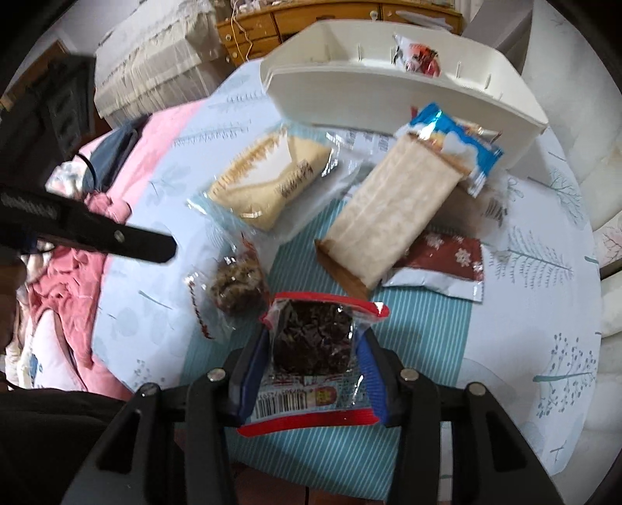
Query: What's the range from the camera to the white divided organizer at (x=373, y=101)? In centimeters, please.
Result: roughly 18.6cm
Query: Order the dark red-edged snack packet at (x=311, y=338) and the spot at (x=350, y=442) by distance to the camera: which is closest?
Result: the dark red-edged snack packet at (x=311, y=338)
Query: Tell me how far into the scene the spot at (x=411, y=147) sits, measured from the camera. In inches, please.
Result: roughly 5.6in
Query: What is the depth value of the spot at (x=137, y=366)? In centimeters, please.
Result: roughly 19.6cm
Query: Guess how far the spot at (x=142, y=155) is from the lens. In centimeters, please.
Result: roughly 57.3cm
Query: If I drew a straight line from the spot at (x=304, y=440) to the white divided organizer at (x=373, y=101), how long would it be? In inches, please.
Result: roughly 12.1in
